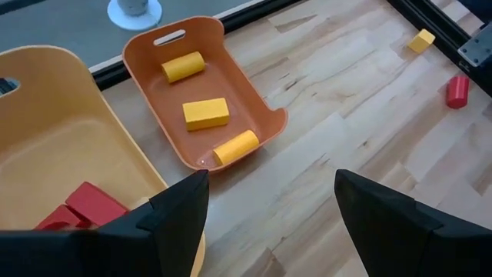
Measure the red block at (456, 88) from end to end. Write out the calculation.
Physical size ~ 7.1 cm
Opposite edges: (454, 109), (459, 74)
Size in pixels = sqrt((459 - 454)**2 + (109 - 74)**2) = 35 px
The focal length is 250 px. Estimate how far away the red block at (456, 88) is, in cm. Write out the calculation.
Depth = focal length * physical size / size in pixels = 250 * 7.1 / 35 = 50.7 cm
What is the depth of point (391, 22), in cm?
54.3
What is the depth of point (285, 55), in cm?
45.1
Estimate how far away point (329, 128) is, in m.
0.41
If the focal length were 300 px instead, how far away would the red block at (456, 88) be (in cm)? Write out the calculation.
Depth = focal length * physical size / size in pixels = 300 * 7.1 / 35 = 60.9 cm
